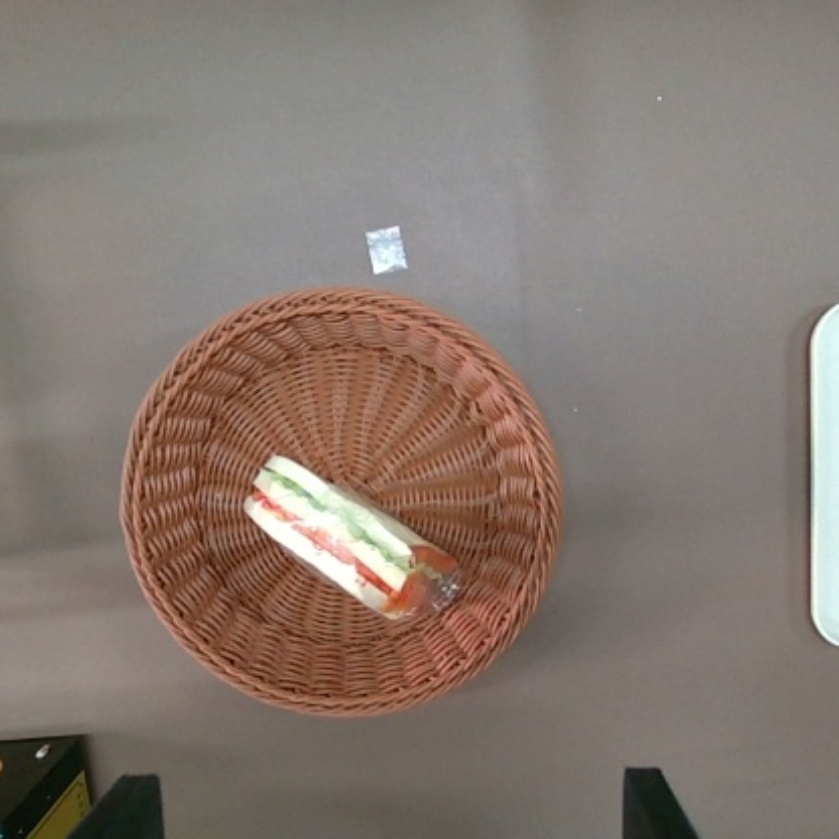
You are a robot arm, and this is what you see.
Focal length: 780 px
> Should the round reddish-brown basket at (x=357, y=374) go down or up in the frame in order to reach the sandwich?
down
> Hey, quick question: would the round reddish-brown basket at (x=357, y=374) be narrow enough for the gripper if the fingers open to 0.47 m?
yes
